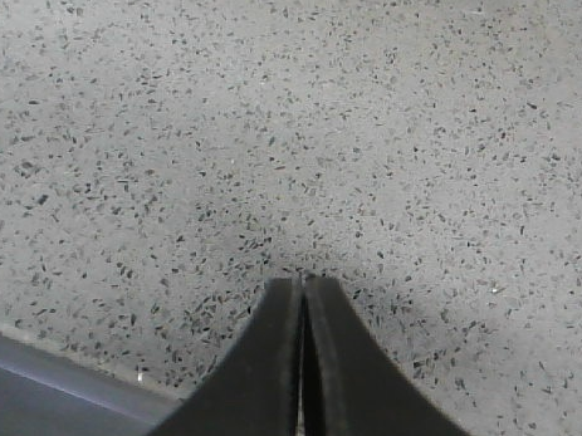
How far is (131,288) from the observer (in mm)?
204

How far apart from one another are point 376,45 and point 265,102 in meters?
0.056

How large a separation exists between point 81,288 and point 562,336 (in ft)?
0.531

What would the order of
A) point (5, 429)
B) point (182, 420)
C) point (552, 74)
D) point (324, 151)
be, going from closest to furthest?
point (182, 420) < point (5, 429) < point (324, 151) < point (552, 74)

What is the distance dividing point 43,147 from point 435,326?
5.86 inches

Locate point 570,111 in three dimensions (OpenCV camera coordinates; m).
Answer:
(0.115, -0.044, 0.253)

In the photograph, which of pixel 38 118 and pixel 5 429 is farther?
pixel 38 118

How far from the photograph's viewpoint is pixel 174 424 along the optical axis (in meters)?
0.070

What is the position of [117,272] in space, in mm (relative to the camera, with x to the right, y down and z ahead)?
(-57, 17, 206)

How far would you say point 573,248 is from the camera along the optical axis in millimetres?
229

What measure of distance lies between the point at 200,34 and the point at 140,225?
0.274ft

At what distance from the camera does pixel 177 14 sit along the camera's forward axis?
0.246 meters

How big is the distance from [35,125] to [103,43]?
0.138 feet

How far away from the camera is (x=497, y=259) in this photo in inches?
8.78

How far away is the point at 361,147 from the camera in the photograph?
0.234 meters

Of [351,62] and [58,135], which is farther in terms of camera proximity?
[351,62]

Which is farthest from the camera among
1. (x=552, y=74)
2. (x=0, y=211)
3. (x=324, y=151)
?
(x=552, y=74)

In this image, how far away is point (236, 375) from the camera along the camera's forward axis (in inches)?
3.19

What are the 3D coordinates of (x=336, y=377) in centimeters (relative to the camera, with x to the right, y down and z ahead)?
(0.6, 2.0, 8.1)

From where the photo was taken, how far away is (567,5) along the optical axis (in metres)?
0.276

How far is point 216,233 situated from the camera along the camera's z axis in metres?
0.214

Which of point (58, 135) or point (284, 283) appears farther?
point (58, 135)

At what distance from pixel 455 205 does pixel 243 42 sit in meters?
0.105
